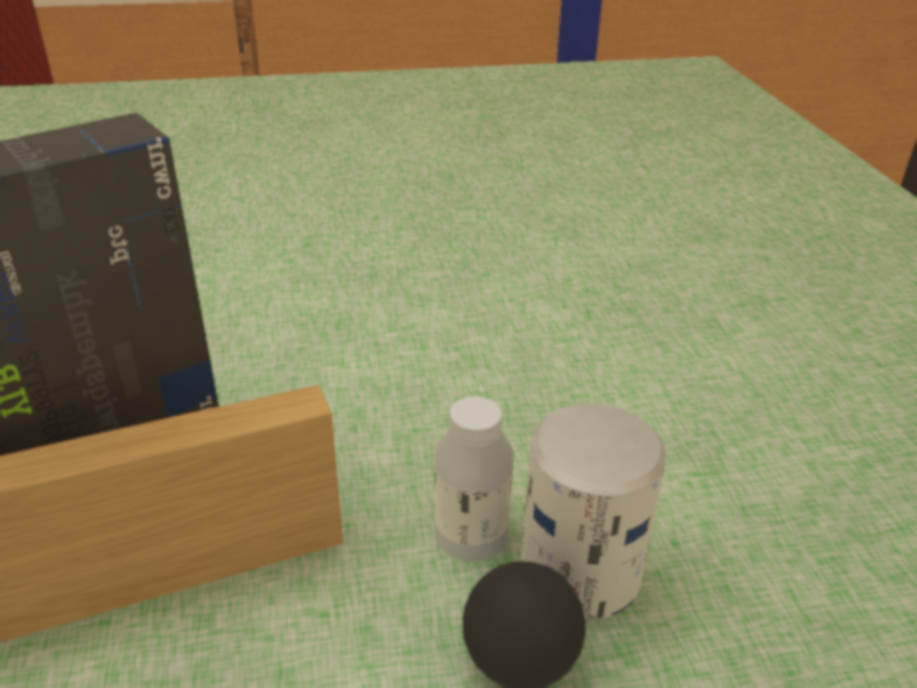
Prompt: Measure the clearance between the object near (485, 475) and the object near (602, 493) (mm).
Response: 14 millimetres.

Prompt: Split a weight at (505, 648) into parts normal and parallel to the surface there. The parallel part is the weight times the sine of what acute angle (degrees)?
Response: 62 deg.

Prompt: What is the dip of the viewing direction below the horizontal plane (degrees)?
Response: 35 deg.

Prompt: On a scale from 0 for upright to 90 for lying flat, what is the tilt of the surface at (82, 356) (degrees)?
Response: 0 deg.

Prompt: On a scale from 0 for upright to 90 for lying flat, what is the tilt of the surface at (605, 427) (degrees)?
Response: 90 deg.

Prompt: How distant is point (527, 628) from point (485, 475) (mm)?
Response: 98 millimetres.

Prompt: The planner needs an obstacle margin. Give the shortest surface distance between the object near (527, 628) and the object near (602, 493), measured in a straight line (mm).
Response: 4 millimetres.

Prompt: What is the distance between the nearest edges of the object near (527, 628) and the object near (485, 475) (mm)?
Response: 42 millimetres.

